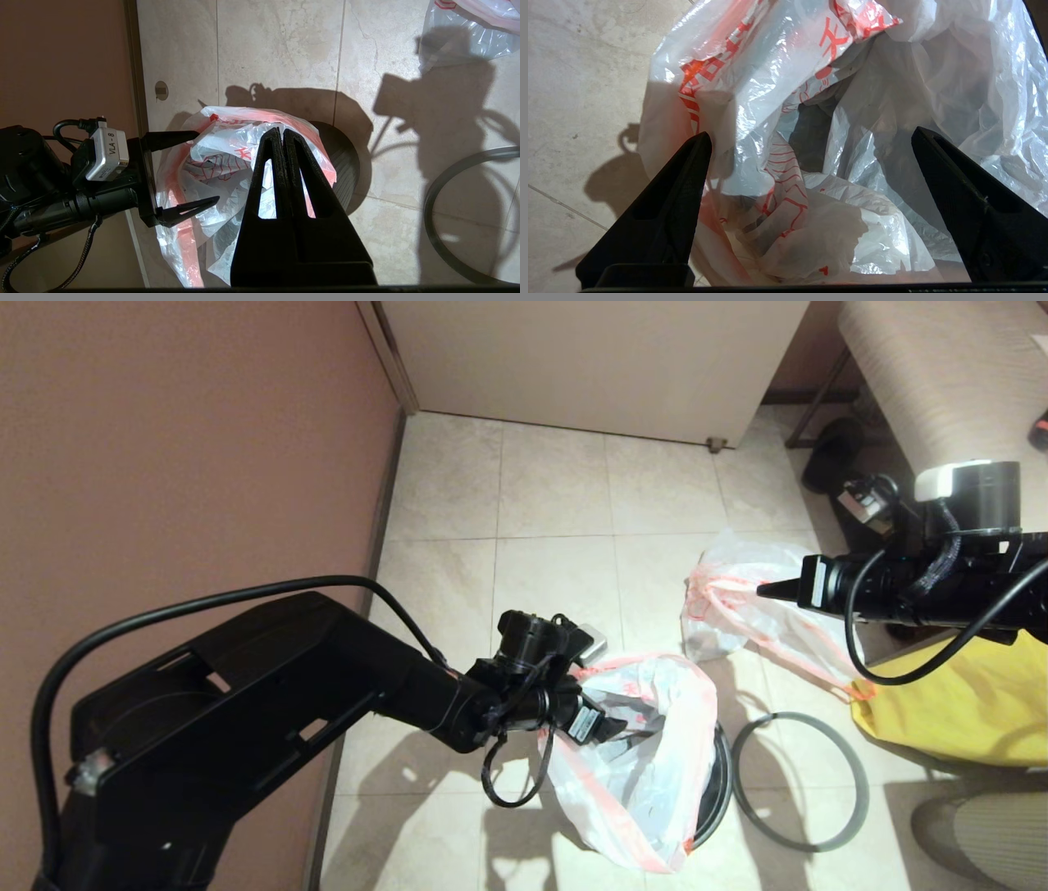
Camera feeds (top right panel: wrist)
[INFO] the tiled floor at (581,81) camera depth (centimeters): 32.7
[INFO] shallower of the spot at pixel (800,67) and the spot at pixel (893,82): spot at pixel (800,67)
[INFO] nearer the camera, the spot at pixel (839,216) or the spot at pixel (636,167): spot at pixel (839,216)
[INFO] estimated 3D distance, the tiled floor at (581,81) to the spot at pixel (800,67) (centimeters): 33.0
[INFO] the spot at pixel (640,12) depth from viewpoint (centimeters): 34.2
